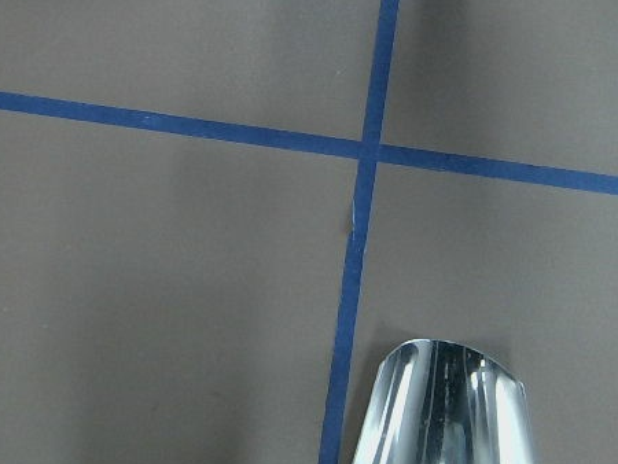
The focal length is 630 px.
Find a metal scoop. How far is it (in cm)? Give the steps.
Position in the image: (444, 445)
Edges: (363, 426), (529, 426)
Size in pixels = 529 - 363 = 166 px
Real size ≈ 8.2 cm
Distance from the camera = focal length * real size / size in pixels = 630 * 8.2 / 166 = 31.1 cm
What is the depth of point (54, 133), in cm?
34.9
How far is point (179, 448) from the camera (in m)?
0.328
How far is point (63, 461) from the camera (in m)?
0.329
